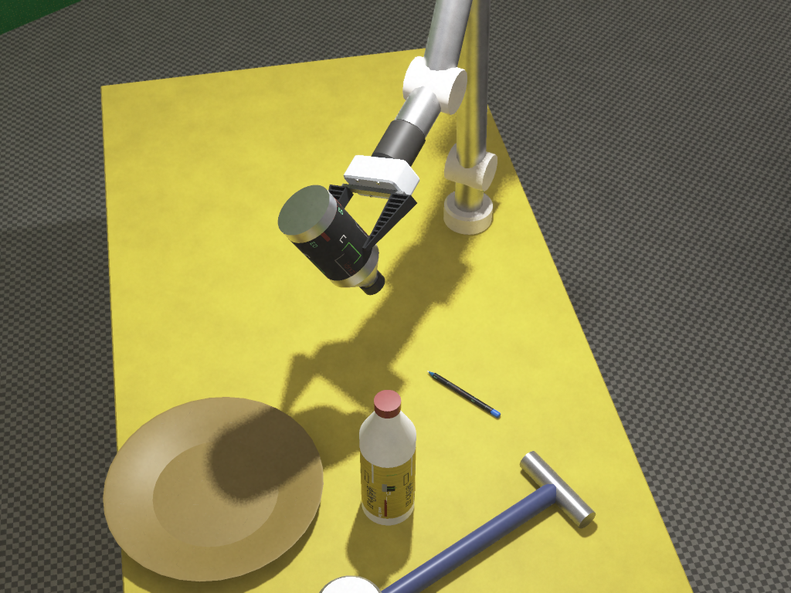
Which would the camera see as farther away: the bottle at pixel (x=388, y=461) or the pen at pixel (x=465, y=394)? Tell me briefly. The pen is deeper.
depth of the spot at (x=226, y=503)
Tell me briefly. 1.39 metres.
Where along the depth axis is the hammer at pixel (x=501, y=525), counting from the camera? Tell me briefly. I'd estimate 1.35 metres.
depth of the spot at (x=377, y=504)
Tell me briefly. 1.35 metres from the camera.
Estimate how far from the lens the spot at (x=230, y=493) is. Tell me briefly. Approximately 1.40 metres.
